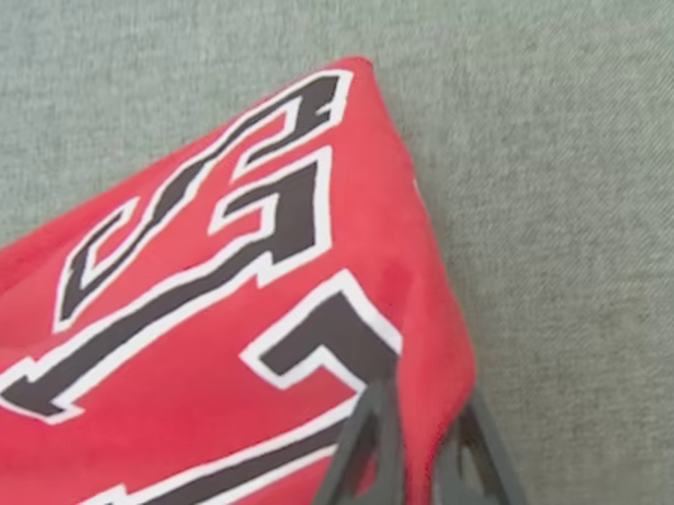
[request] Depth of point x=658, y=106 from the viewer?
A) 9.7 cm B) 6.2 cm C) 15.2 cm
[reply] C)
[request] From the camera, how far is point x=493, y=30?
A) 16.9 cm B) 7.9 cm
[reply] A)
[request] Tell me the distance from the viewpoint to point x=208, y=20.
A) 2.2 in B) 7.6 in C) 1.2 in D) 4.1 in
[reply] B)
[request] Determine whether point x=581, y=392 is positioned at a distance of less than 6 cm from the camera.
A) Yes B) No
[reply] B)
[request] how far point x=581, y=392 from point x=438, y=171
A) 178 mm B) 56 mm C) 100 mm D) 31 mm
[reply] B)
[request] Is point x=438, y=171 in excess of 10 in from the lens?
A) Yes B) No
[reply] B)
